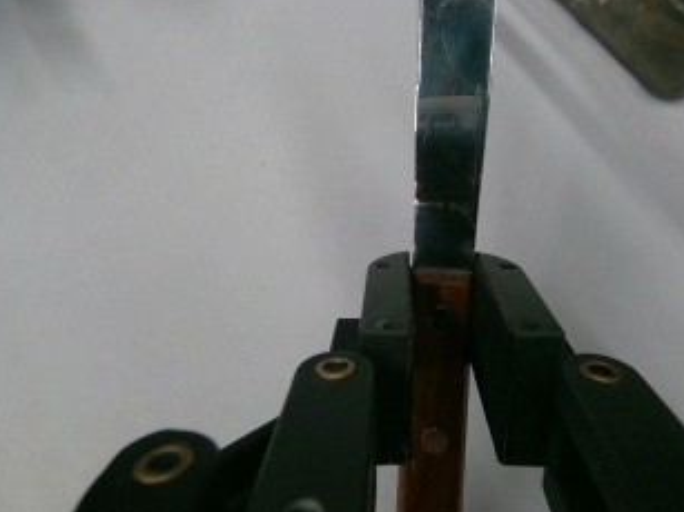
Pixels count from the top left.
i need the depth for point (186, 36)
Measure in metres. Approximately 0.216 metres
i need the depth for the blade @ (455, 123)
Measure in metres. Approximately 0.080 metres
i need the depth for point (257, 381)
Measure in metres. Approximately 0.158 metres
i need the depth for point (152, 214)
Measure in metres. Approximately 0.188 metres
